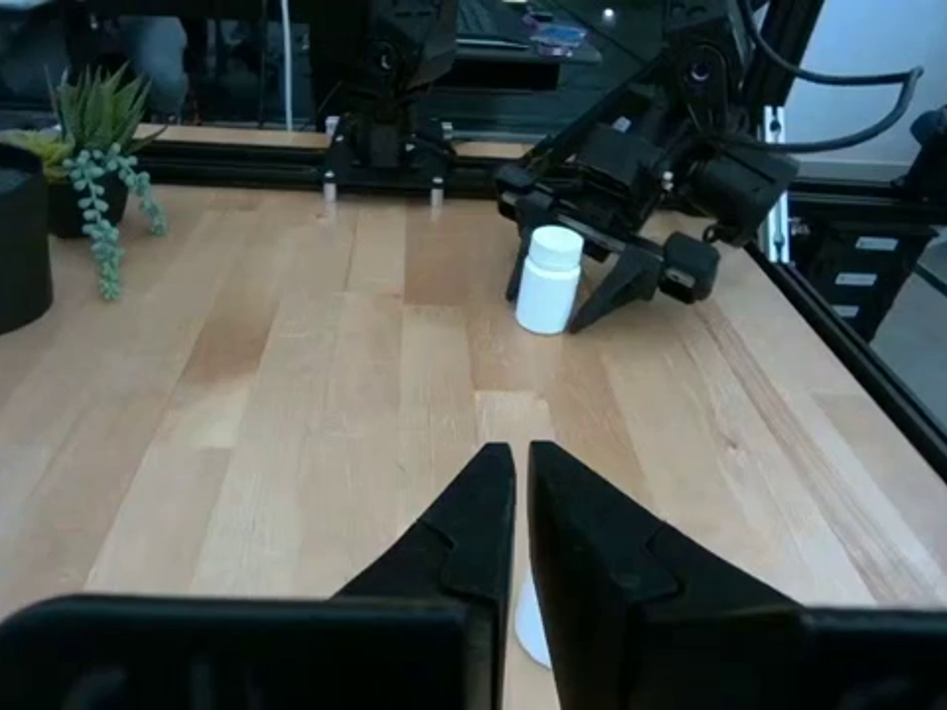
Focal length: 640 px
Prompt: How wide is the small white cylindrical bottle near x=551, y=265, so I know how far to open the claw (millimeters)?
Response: 37 millimeters

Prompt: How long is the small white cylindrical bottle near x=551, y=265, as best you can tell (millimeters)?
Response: 75 millimeters

